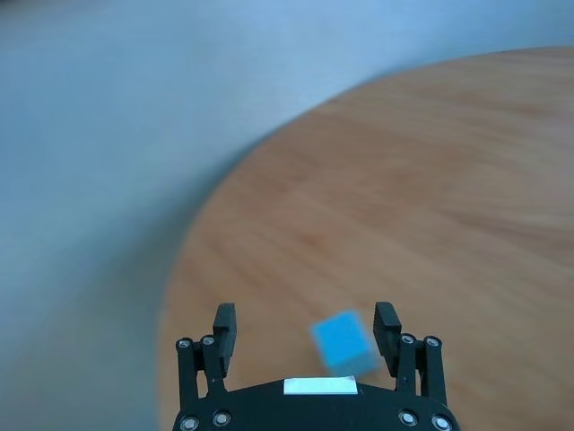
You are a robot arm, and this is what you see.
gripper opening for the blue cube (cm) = 3.1
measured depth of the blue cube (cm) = 21.8
